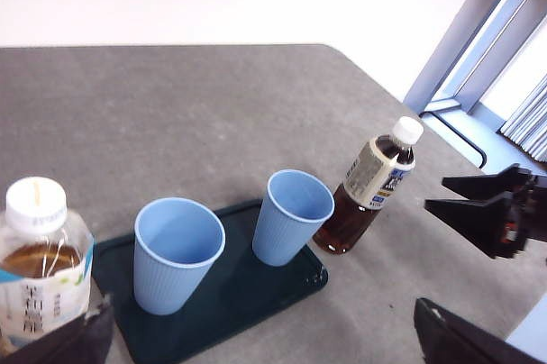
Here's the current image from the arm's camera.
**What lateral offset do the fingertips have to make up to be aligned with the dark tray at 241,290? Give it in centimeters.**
left by 2.9 centimeters

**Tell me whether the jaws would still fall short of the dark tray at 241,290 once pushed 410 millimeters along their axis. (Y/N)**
N

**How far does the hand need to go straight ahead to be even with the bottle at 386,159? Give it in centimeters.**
34.8 centimeters

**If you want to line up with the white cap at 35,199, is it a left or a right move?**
left

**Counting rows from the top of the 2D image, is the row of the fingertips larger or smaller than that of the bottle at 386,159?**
larger

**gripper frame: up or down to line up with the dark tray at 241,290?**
down

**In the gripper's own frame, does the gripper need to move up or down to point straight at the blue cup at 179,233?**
down

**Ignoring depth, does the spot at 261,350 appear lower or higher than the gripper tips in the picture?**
lower

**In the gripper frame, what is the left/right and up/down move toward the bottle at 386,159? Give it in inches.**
right by 5.3 inches, down by 1.3 inches

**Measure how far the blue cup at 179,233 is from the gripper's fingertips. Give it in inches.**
12.4 inches

